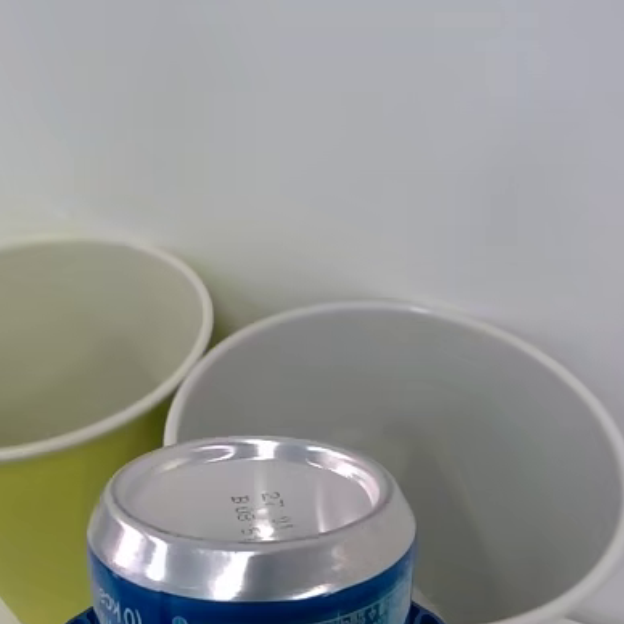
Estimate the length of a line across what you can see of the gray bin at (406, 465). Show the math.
Physical span ≈ 20.0 cm
Edge pixels: (249, 325), (610, 573)
Span in the image = √((610 − 249)² + (573 − 325)²) = 438 px
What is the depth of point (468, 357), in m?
0.345
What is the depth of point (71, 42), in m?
0.344
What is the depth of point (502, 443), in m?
0.346
